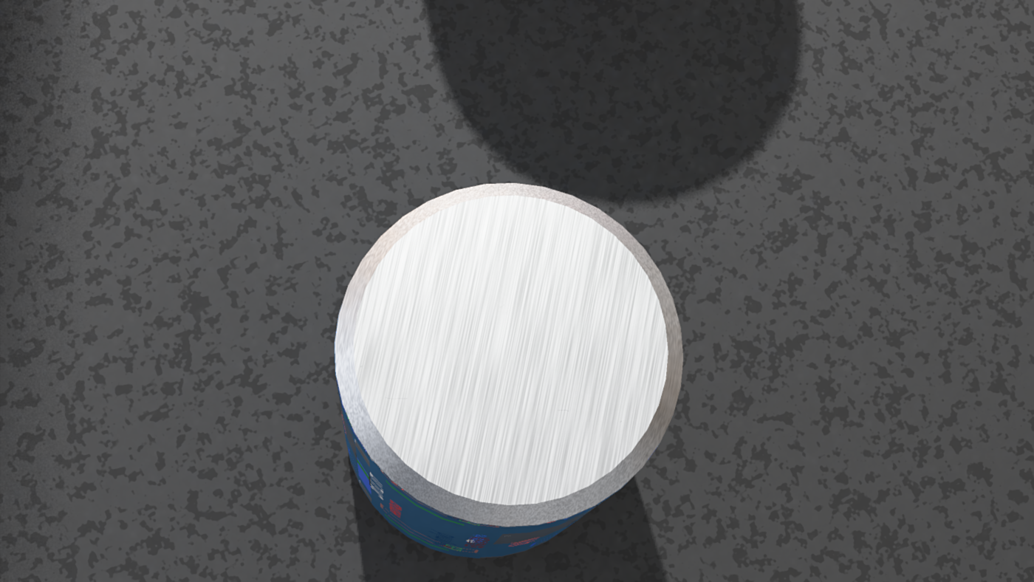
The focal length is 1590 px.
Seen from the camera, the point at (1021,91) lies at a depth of 47 centimetres.
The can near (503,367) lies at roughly 33 centimetres from the camera.
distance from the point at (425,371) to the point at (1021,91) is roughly 24 centimetres
